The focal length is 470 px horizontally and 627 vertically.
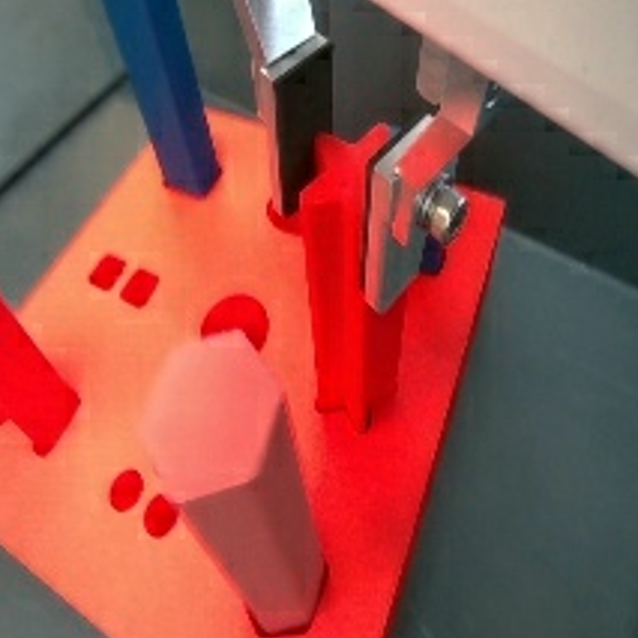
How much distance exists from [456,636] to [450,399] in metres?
0.081

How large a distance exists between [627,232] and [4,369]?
32.7 cm

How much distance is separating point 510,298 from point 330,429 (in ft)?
0.490

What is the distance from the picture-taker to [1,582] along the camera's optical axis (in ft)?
0.804

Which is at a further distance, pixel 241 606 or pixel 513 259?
pixel 513 259

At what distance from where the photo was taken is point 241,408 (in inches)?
4.04

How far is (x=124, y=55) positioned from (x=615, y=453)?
0.302m

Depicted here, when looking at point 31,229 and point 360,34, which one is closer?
point 360,34

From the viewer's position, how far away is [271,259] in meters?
0.261

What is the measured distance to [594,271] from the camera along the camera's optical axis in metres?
0.295

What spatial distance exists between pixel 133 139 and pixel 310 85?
32.0 centimetres

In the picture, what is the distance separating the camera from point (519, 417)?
25.6 cm

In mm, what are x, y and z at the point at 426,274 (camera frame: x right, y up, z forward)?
(56, 17, 243)

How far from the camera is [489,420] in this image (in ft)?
0.844

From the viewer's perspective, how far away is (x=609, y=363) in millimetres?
265

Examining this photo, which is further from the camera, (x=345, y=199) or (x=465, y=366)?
(x=465, y=366)

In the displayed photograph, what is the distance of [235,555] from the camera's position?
11.8cm

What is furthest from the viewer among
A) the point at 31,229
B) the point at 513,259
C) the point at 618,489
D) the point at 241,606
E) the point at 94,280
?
the point at 31,229

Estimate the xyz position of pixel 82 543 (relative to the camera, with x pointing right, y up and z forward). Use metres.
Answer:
(-0.101, -0.072, 0.198)

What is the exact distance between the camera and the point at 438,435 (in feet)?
0.671

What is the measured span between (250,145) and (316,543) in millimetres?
212

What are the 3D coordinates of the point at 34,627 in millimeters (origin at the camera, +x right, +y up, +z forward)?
(-143, -117, 233)

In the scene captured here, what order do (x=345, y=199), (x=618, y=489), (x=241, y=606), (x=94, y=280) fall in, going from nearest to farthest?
(x=345, y=199)
(x=241, y=606)
(x=618, y=489)
(x=94, y=280)
